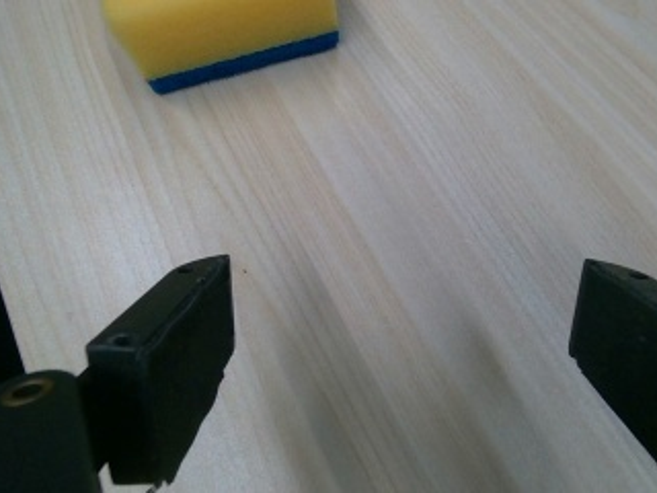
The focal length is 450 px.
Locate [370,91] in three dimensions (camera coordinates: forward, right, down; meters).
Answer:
(0.156, 0.015, -0.054)

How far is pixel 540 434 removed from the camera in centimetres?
11.7

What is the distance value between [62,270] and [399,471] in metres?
0.119

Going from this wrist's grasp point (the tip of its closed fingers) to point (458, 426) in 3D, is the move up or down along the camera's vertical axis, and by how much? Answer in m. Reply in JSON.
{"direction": "down", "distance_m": 0.043}

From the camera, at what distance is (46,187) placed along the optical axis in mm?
156

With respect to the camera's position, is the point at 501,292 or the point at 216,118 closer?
the point at 501,292

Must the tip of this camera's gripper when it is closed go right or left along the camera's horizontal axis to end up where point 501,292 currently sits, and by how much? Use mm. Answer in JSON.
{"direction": "right", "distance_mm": 35}

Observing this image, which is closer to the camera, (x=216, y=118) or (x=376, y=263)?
(x=376, y=263)

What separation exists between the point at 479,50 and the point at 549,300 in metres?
0.092

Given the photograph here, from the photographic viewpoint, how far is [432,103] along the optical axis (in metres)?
0.152

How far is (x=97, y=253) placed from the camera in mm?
147

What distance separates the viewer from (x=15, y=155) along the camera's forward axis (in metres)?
0.162

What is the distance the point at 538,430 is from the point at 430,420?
0.029 meters

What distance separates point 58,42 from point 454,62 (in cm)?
14.9

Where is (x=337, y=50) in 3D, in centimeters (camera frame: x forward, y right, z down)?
(16.2, 0.4, -7.1)

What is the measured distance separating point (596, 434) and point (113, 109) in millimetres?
185

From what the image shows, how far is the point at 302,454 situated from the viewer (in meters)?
0.122

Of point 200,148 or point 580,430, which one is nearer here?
point 580,430

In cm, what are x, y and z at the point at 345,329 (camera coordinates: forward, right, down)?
(13.1, 0.5, 2.4)

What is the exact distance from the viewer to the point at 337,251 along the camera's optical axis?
0.456ft

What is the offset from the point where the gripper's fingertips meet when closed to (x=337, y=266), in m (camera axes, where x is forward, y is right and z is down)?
(0.026, -0.013, 0.000)

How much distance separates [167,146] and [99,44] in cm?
5.5

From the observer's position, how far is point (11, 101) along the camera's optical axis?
6.65 inches

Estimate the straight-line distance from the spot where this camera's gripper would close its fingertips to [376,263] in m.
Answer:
0.025

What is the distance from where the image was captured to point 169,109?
0.161m
